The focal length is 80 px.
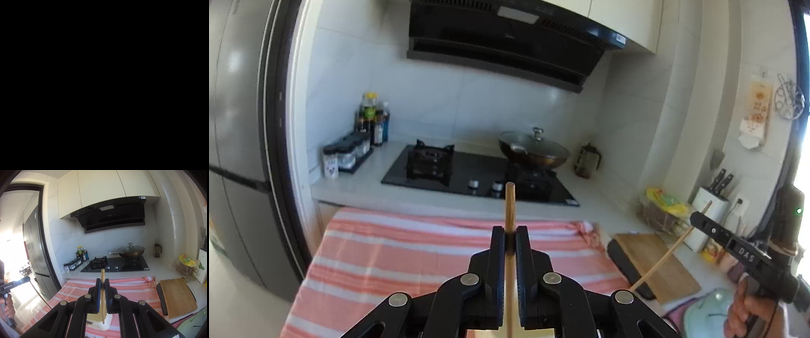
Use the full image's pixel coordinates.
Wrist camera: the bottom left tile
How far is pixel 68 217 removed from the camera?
0.958m

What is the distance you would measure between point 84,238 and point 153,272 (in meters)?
1.119

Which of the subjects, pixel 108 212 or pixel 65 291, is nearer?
pixel 65 291

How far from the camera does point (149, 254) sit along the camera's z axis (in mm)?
1022

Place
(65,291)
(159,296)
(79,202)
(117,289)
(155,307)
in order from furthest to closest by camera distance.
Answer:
1. (79,202)
2. (65,291)
3. (117,289)
4. (159,296)
5. (155,307)

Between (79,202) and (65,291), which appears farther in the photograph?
(79,202)

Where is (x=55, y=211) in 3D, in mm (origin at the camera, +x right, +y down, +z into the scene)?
(-626, -648, 792)

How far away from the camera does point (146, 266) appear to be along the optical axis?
2.365 feet

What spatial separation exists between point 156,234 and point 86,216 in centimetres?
101.1

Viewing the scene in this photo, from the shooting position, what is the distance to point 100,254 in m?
1.303

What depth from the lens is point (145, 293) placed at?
476mm

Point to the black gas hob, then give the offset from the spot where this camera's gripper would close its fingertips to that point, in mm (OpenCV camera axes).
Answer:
[116,265], offset (163, 36, 760)

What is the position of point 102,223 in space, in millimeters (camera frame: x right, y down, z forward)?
(11, -487, 999)

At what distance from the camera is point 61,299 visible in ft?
1.828

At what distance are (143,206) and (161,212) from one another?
0.230m

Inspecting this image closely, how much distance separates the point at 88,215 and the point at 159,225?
0.937 meters

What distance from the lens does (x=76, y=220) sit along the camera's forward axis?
1.210m

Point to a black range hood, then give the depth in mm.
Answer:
[111, 215], 882 mm

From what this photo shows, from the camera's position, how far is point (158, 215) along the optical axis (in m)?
0.672
